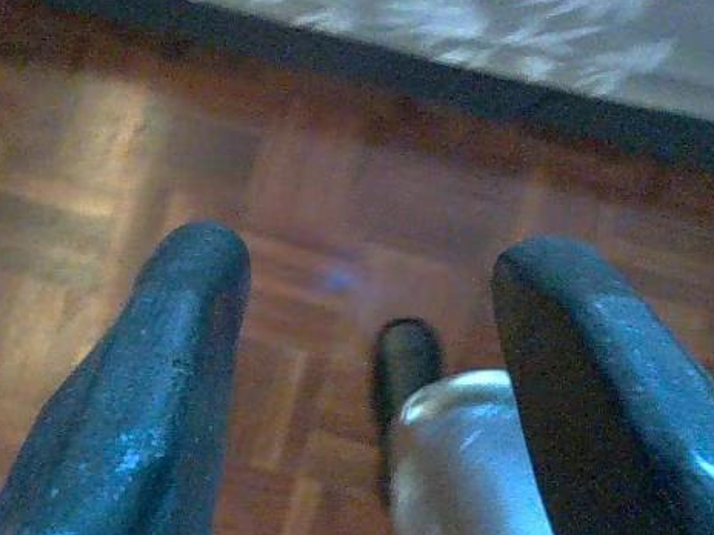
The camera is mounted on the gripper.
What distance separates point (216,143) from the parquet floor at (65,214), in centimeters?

Roughly 17.5 centimeters.

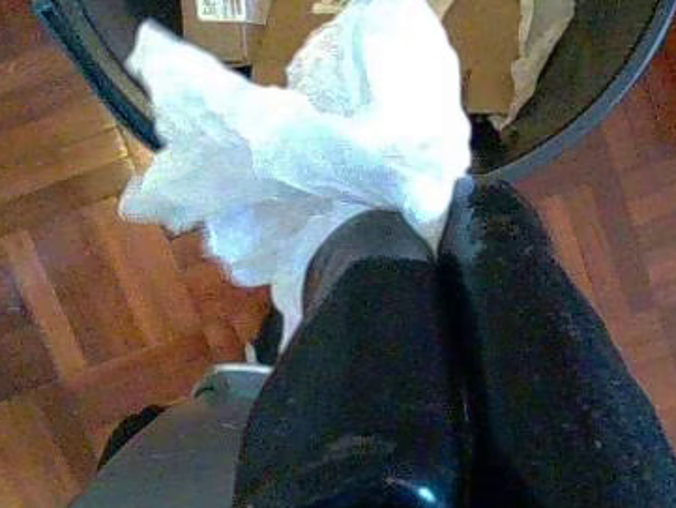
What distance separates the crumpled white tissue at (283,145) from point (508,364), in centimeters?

Roughly 4.3 centimeters.

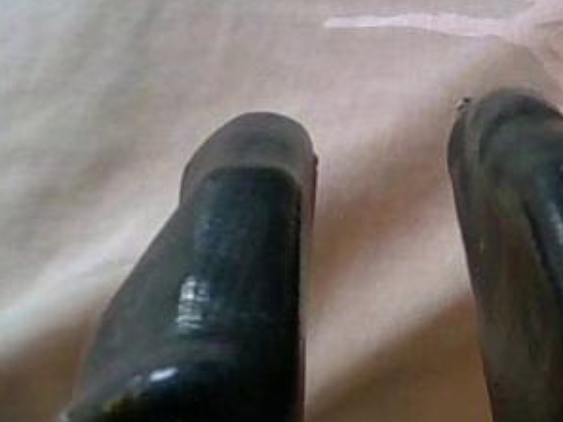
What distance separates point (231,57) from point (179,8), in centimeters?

Roughly 2.1 centimeters.

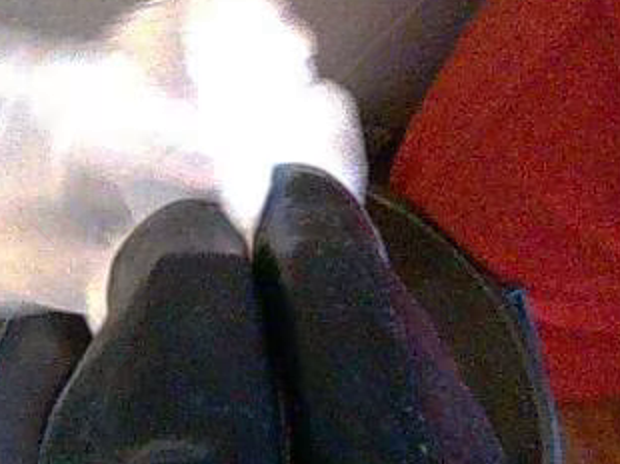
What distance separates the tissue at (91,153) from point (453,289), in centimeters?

Roughly 36.6 centimeters.

